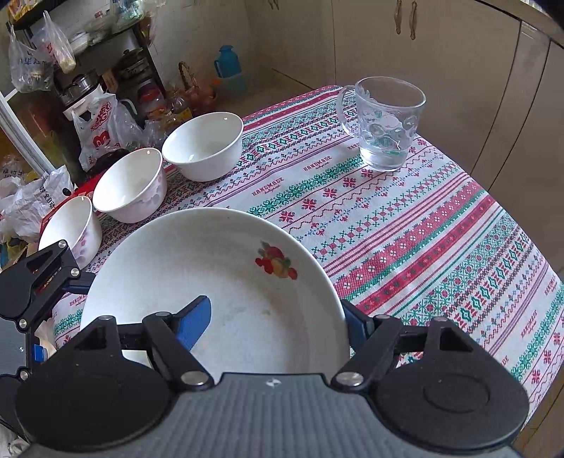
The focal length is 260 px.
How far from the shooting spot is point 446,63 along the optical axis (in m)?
0.52

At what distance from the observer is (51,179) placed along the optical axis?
0.64 metres

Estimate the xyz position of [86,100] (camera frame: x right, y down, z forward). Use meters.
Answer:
(-0.916, -0.696, 0.901)

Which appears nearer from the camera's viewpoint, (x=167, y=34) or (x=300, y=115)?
(x=300, y=115)

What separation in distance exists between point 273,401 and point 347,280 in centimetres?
19.7

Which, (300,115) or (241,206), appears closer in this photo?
(241,206)

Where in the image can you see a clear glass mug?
(386, 123)

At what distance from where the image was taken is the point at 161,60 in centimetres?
124.1

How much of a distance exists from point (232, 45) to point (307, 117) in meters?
1.37

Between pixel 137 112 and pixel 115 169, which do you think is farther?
pixel 137 112

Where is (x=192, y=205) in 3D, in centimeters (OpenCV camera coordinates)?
(-9.9, -4.5, 31.2)

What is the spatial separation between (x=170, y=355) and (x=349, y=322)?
3.06 inches

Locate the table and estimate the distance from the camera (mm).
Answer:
(405, 226), 251 mm

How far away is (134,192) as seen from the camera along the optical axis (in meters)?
0.34

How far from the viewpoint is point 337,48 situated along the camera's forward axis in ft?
2.92

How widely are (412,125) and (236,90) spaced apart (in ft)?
4.84

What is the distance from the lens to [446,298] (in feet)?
0.66

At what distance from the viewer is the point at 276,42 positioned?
122.1 cm

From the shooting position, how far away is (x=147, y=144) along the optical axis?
1088mm
